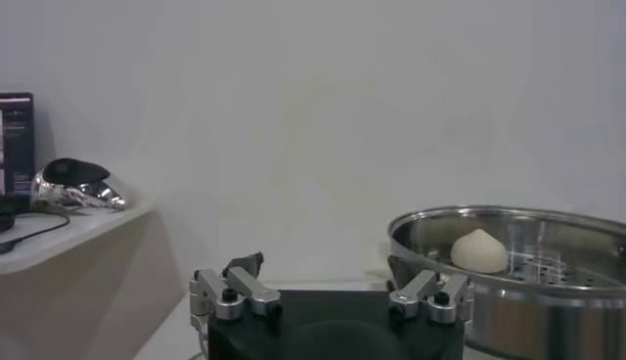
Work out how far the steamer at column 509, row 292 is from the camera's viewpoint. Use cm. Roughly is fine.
Maybe 27 cm.
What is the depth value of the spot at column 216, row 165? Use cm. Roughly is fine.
72 cm or so.
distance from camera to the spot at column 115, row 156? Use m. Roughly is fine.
Close to 0.73 m.
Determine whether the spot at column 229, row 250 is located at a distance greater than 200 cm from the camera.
No
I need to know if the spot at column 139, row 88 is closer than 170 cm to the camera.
Yes
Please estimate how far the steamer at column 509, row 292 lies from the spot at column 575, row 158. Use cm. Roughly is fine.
approx 61 cm
